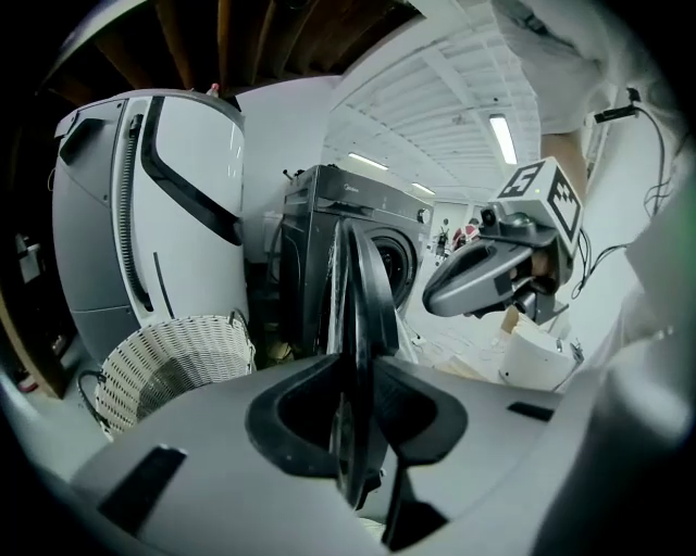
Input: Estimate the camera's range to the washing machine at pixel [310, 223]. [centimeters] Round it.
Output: 45 cm
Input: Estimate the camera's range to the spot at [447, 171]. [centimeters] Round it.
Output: 341 cm
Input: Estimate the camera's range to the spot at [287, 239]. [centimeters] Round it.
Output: 70 cm
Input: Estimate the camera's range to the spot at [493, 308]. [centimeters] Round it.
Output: 16 cm
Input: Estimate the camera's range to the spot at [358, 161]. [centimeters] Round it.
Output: 391 cm
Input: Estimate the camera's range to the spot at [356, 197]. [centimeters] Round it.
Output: 48 cm
